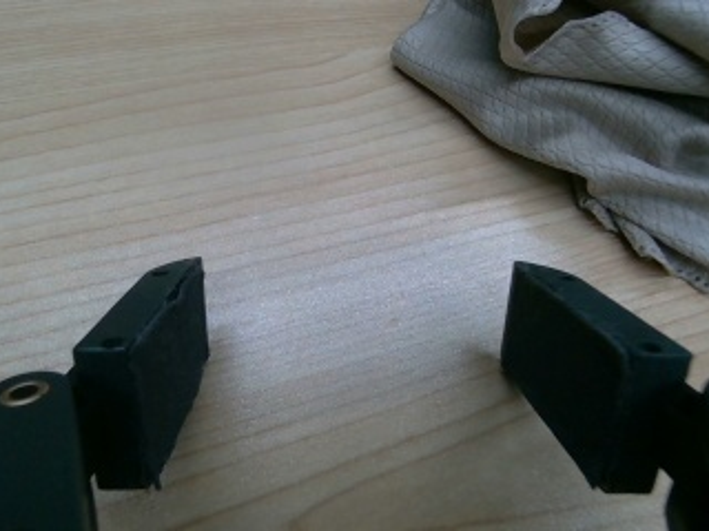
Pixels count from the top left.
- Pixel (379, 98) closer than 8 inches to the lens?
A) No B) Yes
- B)
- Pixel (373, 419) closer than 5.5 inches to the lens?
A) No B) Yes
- B)
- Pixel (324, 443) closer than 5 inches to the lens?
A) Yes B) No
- A)
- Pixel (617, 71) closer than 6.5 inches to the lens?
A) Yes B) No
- A)
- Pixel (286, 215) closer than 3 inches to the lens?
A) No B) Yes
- A)
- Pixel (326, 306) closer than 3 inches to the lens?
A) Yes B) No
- B)
